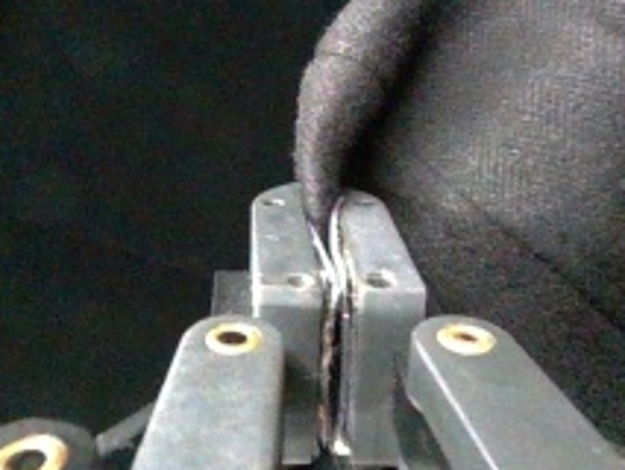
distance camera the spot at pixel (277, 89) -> Its depth is about 127.2 cm.
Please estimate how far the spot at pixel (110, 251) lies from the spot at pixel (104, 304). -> They're about 10.6 cm apart.
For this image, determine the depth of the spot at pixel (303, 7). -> 125.3 cm from the camera.
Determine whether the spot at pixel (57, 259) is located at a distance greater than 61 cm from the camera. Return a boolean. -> True
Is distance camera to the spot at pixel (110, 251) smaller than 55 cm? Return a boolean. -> False
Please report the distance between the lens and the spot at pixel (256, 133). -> I'd estimate 127.3 cm.
